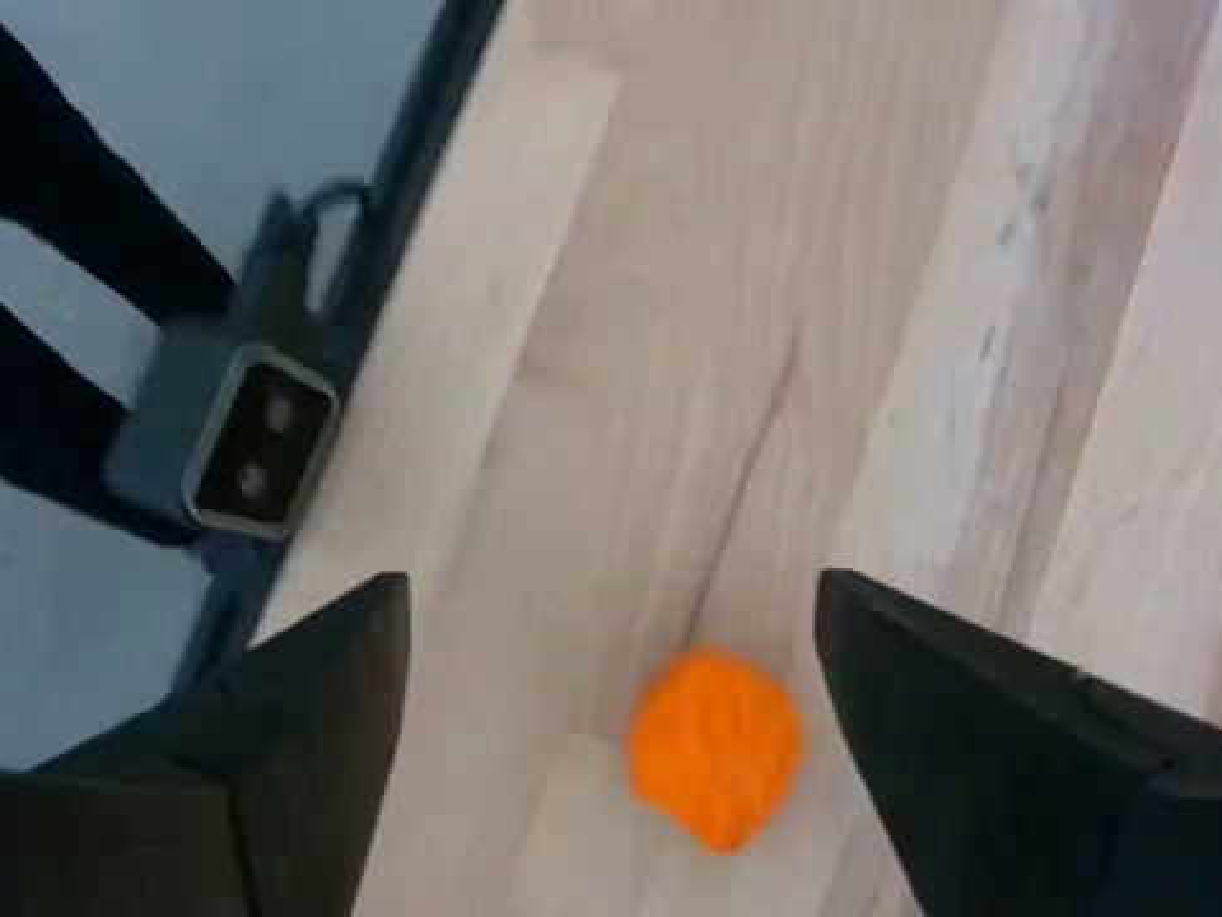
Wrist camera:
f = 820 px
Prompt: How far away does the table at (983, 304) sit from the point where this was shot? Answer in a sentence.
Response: The picture puts the table at a depth of 20.2 centimeters.

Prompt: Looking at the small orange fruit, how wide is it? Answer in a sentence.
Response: The real-world width of the small orange fruit is close to 3.7 centimeters.

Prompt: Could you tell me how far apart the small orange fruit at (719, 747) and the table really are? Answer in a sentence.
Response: Measured point to point, the small orange fruit and the table are 12.7 centimeters apart.

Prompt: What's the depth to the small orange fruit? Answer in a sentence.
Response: The camera is separated from the small orange fruit by 17.2 centimeters.

